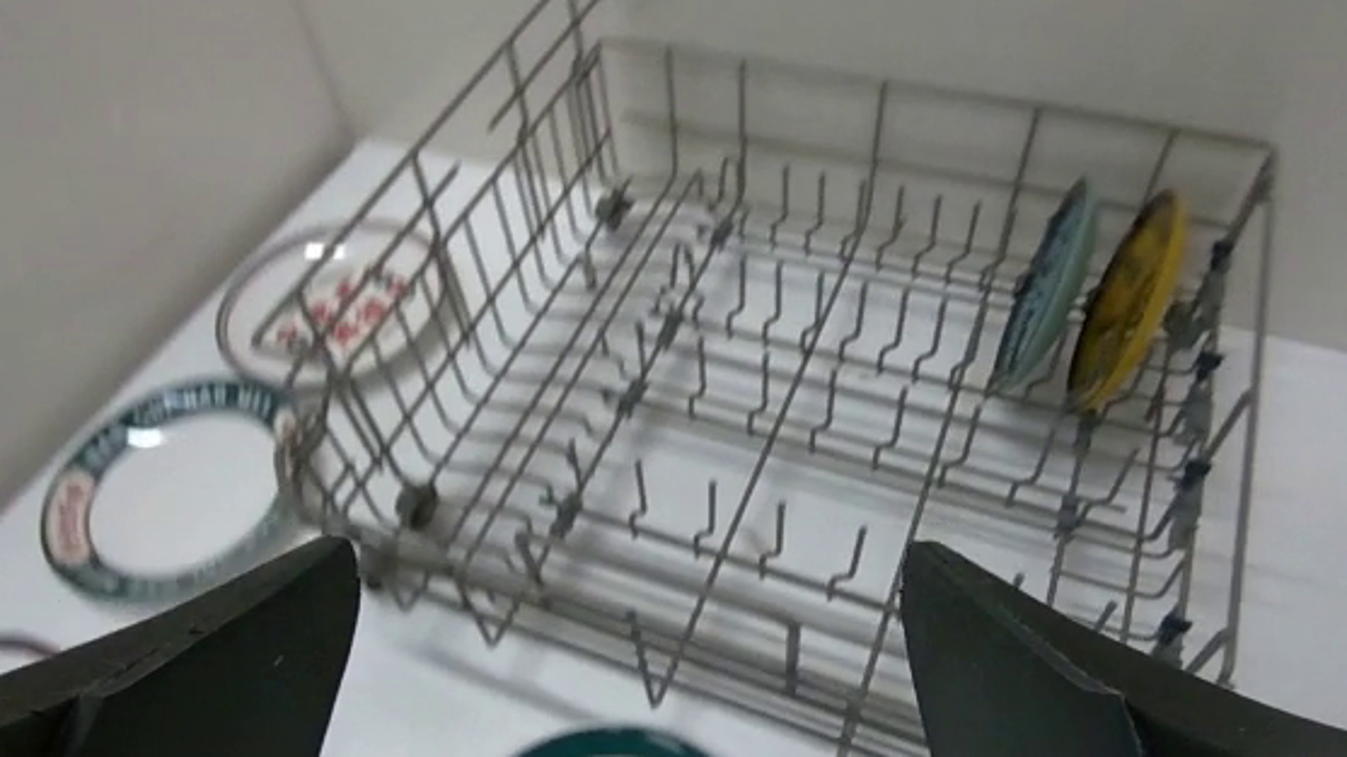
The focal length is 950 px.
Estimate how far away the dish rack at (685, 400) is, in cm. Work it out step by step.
Real size ≈ 45.2 cm
Edges: (689, 685), (889, 81)
Apparent size = √((889 − 689)² + (685 − 81)²) = 636 px
Depth = focal length × real size ÷ apparent size = 950 × 45.2 ÷ 636 = 67.5 cm
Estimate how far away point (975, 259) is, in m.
0.76
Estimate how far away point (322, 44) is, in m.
0.90
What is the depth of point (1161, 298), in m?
0.55
